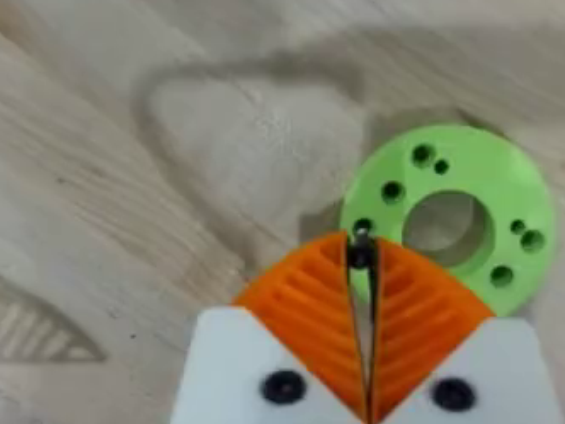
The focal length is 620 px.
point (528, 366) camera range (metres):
0.142
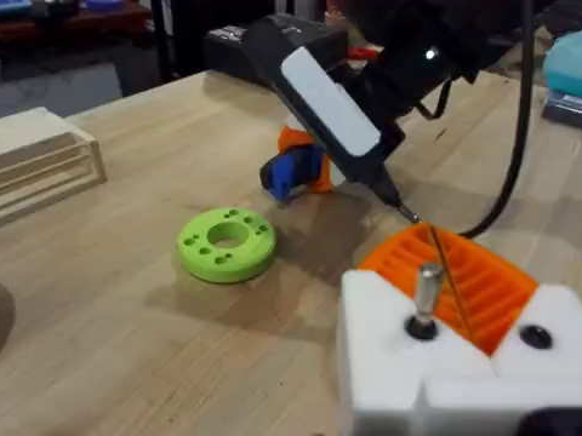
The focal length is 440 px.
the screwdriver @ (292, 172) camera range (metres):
0.468
